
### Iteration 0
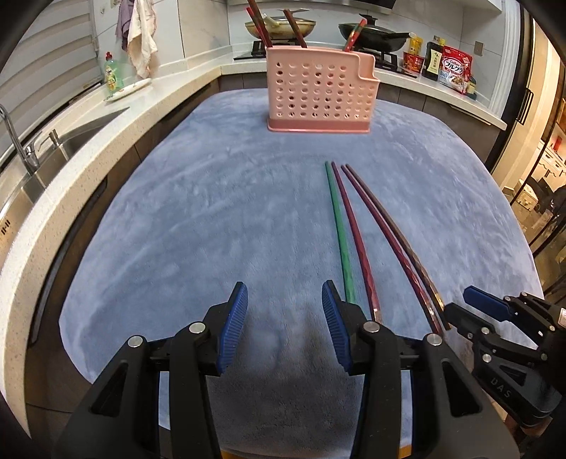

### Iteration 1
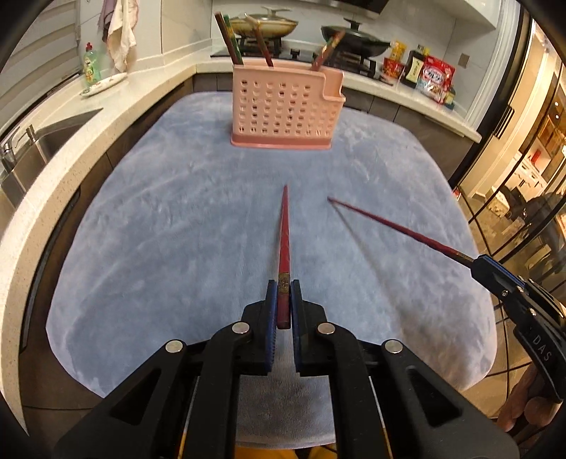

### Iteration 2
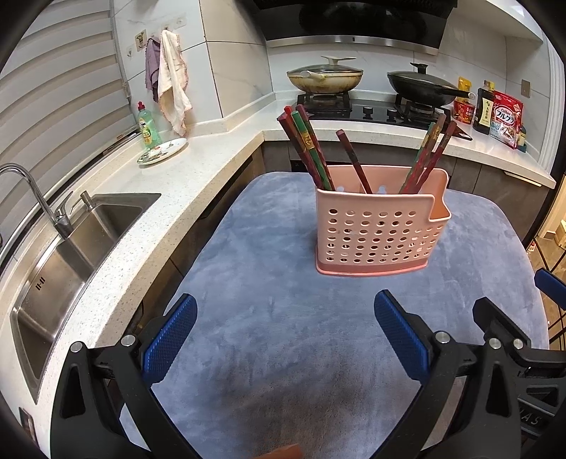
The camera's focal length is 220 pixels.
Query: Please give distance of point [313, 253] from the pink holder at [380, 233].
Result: It's about 12.5 centimeters.
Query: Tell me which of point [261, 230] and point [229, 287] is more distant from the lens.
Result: Point [261, 230] is farther.
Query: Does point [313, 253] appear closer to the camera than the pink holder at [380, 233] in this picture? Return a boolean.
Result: False
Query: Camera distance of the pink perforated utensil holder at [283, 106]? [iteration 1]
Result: The depth is 29.7 centimeters.
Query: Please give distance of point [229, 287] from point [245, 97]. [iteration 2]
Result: 81.3 centimeters
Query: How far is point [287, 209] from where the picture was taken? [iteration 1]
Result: Around 26.7 centimeters.
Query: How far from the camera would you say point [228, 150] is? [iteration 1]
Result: It's roughly 33.9 centimeters from the lens.
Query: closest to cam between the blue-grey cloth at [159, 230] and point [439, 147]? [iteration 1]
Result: Going with the blue-grey cloth at [159, 230].
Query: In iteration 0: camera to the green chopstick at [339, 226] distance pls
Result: Somewhere near 21.4 centimeters.
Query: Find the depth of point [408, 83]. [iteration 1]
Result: It's roughly 79.9 centimeters from the lens.
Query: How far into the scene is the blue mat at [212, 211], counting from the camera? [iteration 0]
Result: Depth: 22.5 centimeters.
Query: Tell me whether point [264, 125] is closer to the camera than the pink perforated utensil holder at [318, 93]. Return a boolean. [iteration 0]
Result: False
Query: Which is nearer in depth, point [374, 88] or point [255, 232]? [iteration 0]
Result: I'd say point [255, 232].
